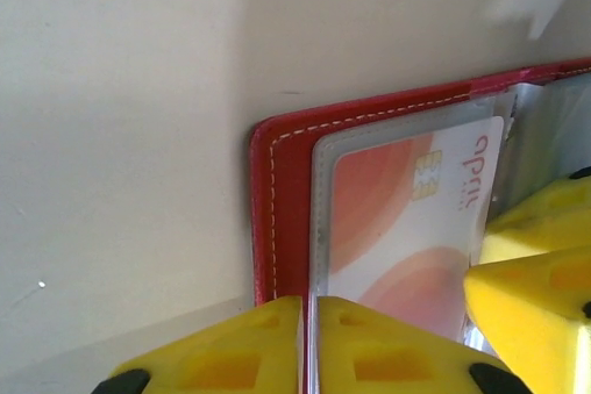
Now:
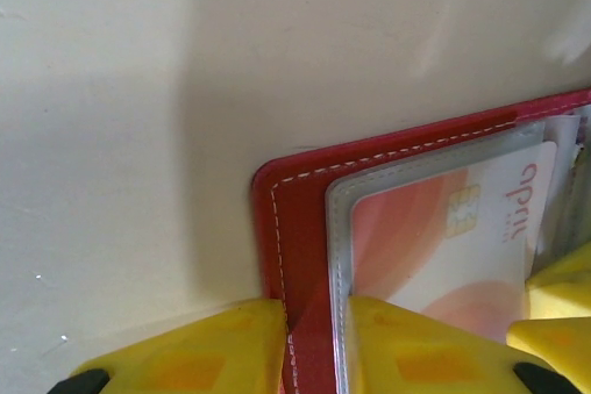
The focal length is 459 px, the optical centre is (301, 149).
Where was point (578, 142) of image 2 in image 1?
[511, 116]
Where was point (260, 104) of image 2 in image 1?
[254, 45]
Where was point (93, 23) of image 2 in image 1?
out of view
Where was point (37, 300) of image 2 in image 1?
[13, 242]
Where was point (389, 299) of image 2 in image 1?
[357, 254]
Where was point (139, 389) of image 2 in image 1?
on the gripper
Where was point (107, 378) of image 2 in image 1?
on the gripper
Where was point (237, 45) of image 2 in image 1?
out of view
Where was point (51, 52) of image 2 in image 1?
out of view
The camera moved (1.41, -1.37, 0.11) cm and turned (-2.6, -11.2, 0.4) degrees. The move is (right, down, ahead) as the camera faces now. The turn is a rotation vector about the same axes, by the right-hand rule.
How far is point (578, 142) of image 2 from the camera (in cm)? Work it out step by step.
Same point in image 1: (511, 116)
Lens distortion: small
Corrected for the turn = (511, 116) rotated by (2.6, 11.2, -0.4) degrees = (633, 88)
Shift in x = 633 − 578 = 55 px
Pixels from centre = 633 − 301 = 332 px
Depth = (focal length × move right − pixels from centre × move ahead) ÷ shift = (459 × 1.41 − 332 × 0.11) ÷ 55 = (647.19 − 36.52) ÷ 55 = 610.67 ÷ 55 = 11.1 cm
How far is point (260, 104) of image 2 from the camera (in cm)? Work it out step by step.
Same point in image 1: (254, 45)
Lens distortion: small
Corrected for the turn = (254, 45) rotated by (2.6, 11.2, -0.4) degrees = (343, 23)
Shift in x = 343 − 260 = 83 px
Pixels from centre = 343 − 301 = 42 px
Depth = (focal length × move right − pixels from centre × move ahead) ÷ shift = (459 × 1.41 − 42 × 0.11) ÷ 83 = (647.19 − 4.62) ÷ 83 = 642.57 ÷ 83 = 7.7 cm
